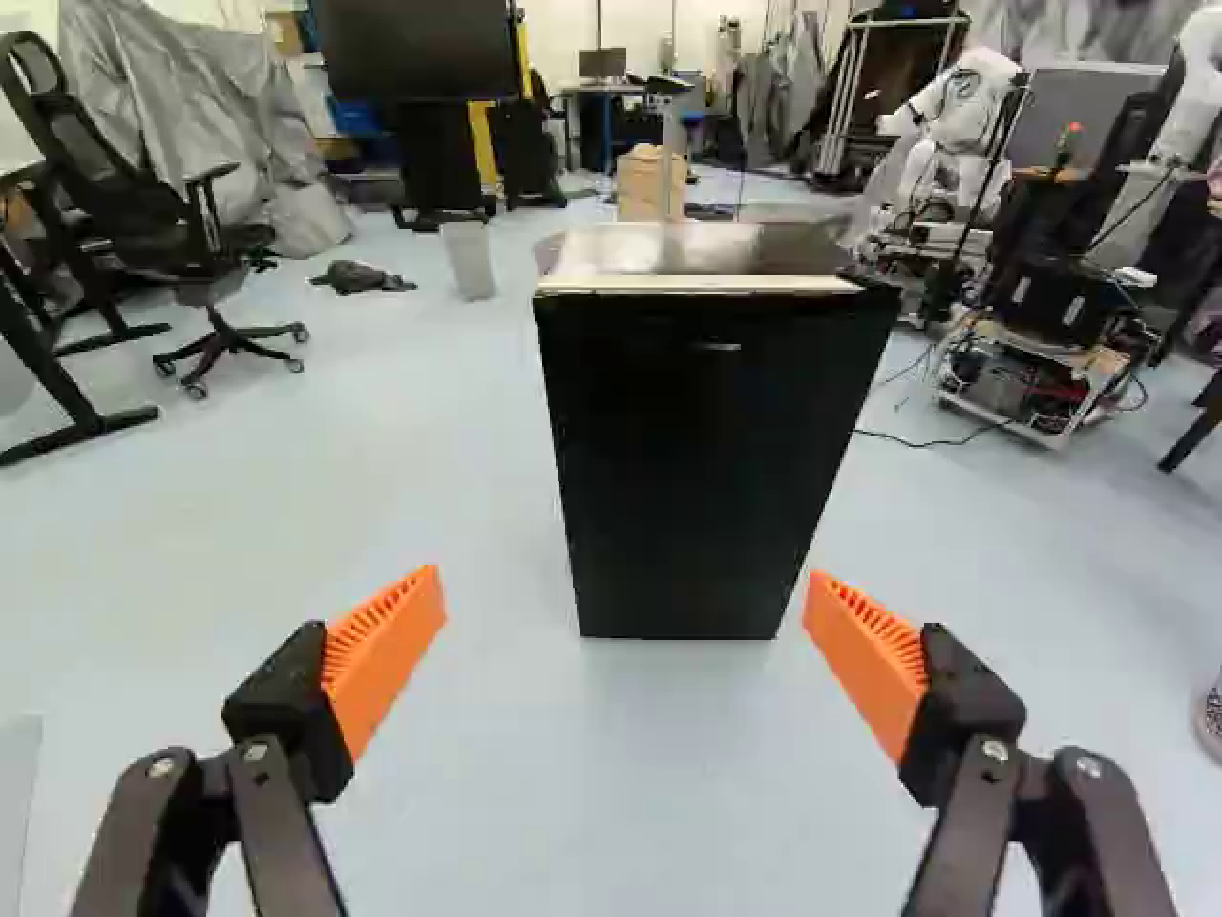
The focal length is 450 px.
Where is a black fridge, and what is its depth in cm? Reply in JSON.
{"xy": [697, 461], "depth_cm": 71.7}
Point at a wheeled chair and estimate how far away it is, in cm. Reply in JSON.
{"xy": [210, 258], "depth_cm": 153.2}
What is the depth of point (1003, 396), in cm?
161.1
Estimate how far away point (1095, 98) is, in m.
2.281
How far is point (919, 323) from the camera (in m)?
2.242
